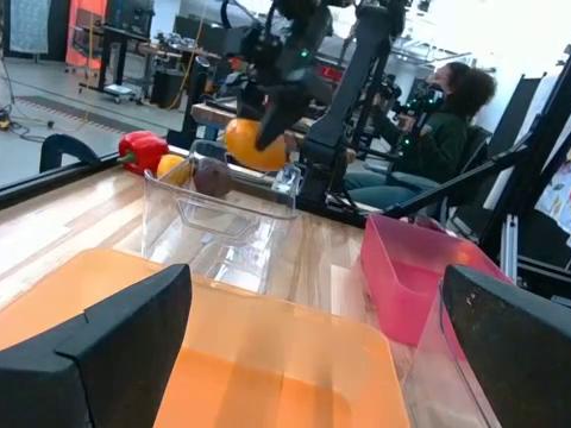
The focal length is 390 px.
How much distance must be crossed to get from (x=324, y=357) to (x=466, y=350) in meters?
0.248

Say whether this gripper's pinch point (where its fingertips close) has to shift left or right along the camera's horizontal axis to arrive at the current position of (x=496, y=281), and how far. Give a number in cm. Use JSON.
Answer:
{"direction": "right", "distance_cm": 4.1}

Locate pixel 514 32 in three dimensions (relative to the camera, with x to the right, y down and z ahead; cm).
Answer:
(227.0, -179.9, 378.4)

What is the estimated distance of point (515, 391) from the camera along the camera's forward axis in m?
0.079

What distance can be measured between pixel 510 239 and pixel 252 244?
53.8cm

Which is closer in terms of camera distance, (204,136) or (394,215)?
(394,215)

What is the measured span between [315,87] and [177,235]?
0.230 m

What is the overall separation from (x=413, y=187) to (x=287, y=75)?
5.192 ft

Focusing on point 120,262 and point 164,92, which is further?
point 164,92

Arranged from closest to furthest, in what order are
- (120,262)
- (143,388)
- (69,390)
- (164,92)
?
(69,390) < (143,388) < (120,262) < (164,92)

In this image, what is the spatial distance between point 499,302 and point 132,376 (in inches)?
3.06

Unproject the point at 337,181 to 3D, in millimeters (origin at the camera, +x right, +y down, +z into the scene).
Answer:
(105, -66, 781)

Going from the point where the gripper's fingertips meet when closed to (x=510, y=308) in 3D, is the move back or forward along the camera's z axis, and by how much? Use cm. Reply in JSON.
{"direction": "back", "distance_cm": 3.0}

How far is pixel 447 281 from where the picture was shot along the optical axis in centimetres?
10.7

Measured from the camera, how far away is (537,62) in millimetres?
3826

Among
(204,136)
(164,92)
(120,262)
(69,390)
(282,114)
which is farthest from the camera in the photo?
(164,92)

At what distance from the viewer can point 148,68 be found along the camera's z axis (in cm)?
531.9

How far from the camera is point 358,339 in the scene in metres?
0.314

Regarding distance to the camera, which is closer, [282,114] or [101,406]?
[101,406]

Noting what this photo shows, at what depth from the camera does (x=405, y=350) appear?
1.386 feet

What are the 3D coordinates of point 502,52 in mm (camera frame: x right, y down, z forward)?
(2218, -1647, 3903)

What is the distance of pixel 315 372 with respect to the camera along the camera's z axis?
332mm

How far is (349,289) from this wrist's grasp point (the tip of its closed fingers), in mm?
418

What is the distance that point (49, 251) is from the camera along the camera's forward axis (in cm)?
40.6

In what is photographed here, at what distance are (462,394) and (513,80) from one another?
14.261 ft

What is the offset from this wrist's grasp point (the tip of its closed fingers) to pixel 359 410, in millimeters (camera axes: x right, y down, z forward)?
(50, 140, 200)

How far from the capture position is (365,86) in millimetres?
725
